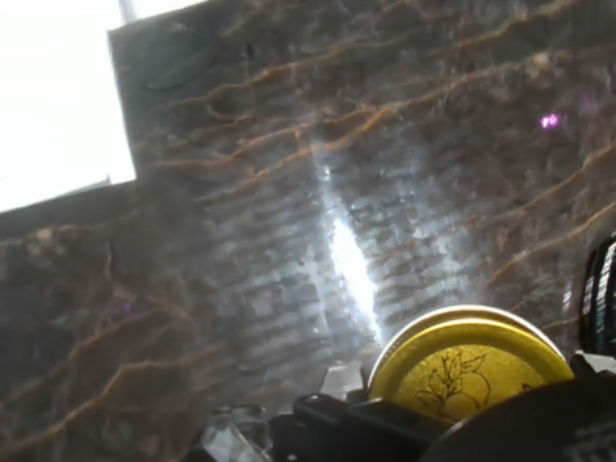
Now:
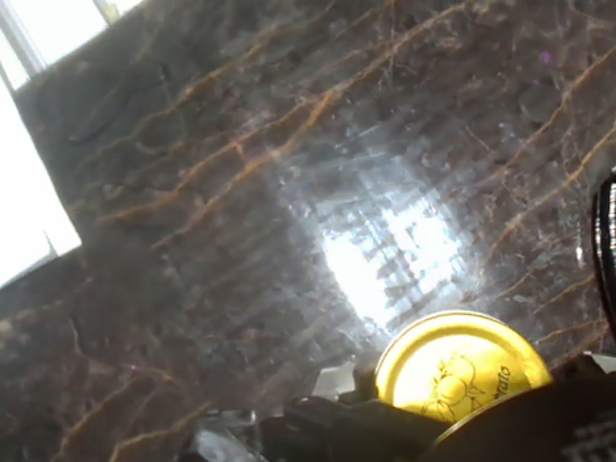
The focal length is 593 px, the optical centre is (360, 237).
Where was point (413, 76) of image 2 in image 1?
[462, 112]
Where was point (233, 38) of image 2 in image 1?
[315, 39]
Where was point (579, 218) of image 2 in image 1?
[576, 266]
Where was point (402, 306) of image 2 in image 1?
[407, 304]
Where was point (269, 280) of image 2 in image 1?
[296, 253]
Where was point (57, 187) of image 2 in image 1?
[126, 124]
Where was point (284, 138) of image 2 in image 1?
[338, 135]
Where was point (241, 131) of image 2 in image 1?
[302, 120]
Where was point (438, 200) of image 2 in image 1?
[458, 221]
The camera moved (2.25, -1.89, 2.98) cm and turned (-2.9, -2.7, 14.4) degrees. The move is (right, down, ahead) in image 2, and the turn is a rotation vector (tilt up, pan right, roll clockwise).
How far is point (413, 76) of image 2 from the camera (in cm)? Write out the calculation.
Match in image 1: (462, 112)
Lens distortion: small
Corrected for the turn = (462, 112) rotated by (2.9, 2.7, -14.4) degrees = (453, 54)
Shift in x = 453 - 413 = 40 px
Pixels from centre = 453 - 360 = 93 px
Depth = (focal length · move right - pixels from centre · move ahead) / shift = (593 · 2.25 - 93 · 2.98) / 40 = (1334.25 - 277.14) / 40 = 1057.11 / 40 = 26.4 cm
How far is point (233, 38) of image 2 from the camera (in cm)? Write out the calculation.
Match in image 1: (315, 39)
Lens distortion: small
Corrected for the turn = (315, 39) rotated by (2.9, 2.7, -14.4) degrees = (290, 21)
Shift in x = 290 - 233 = 57 px
Pixels from centre = 290 - 360 = -70 px
Depth = (focal length · move right - pixels from centre · move ahead) / shift = (593 · 2.25 - (-70) · 2.98) / 57 = (1334.25 - (-208.6)) / 57 = 1542.85 / 57 = 27.1 cm
